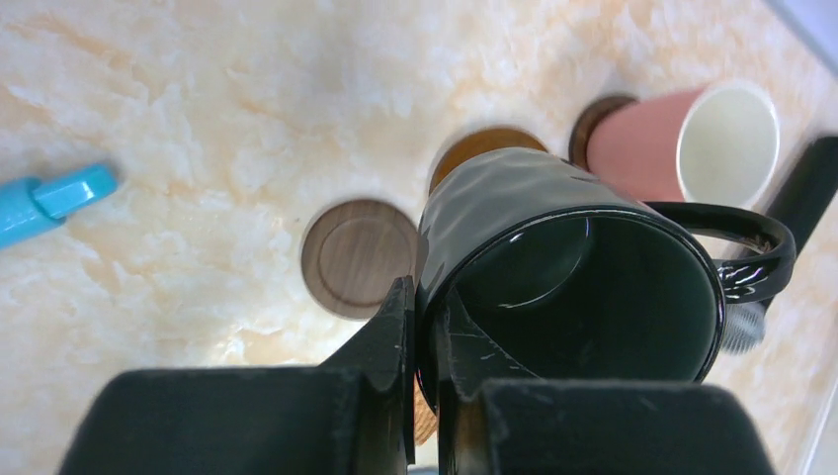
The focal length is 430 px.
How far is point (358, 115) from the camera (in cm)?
30.1
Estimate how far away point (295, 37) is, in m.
0.282
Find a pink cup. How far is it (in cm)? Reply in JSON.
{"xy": [650, 160], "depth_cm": 27.0}
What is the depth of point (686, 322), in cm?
13.2
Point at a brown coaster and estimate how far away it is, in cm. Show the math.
Location: (359, 246)
Edge pixels: (316, 298), (398, 210)
Size in pixels = sqrt((398 - 316)**2 + (298 - 210)**2) = 120 px
True size ~ 8.7 cm
Distance from the camera = focal length * true size / size in pixels = 430 * 8.7 / 120 = 31.2 cm
